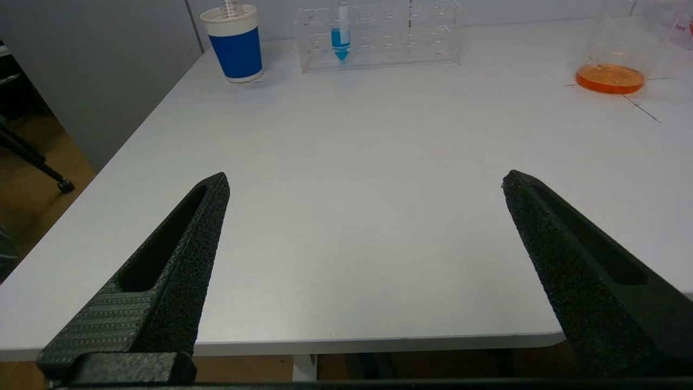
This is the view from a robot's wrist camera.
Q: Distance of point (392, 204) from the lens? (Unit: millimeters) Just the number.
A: 302
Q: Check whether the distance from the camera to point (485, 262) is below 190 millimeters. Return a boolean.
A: False
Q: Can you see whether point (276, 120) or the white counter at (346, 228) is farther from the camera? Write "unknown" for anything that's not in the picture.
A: point (276, 120)
